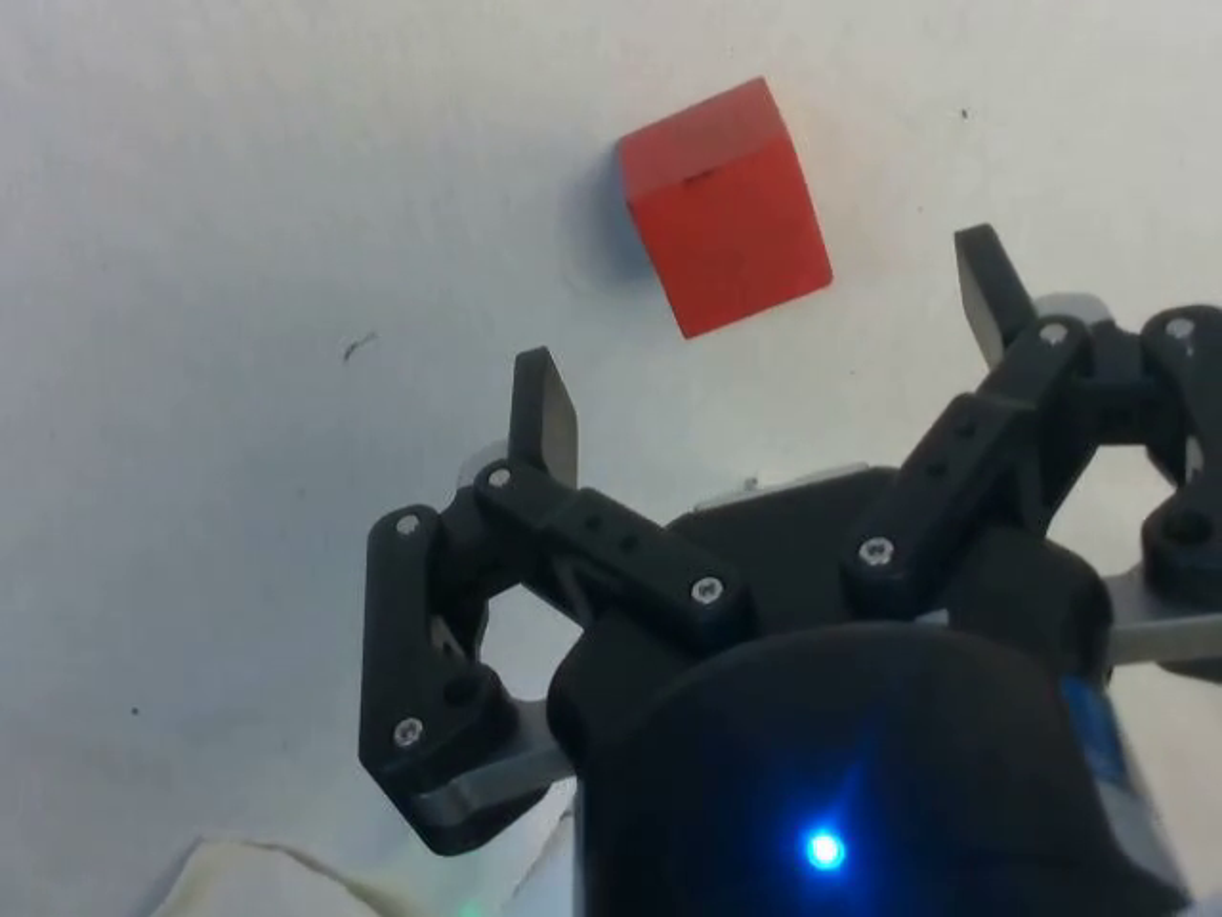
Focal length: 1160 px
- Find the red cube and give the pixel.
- (x=724, y=207)
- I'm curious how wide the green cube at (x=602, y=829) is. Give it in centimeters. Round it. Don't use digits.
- not in this picture
